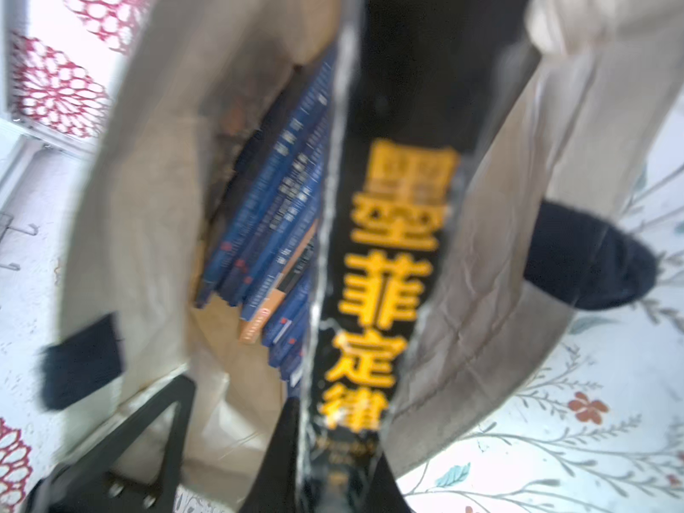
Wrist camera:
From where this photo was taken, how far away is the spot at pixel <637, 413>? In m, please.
0.144 metres
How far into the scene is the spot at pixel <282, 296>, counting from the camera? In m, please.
0.212 metres
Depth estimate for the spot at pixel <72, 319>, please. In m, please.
0.118 metres
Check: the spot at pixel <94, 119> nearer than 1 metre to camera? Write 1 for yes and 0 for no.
1
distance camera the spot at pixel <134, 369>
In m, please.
0.160 metres
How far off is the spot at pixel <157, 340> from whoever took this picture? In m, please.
0.171 metres
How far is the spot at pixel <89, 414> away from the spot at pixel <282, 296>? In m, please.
0.123 metres
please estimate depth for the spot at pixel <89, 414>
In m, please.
0.147 metres
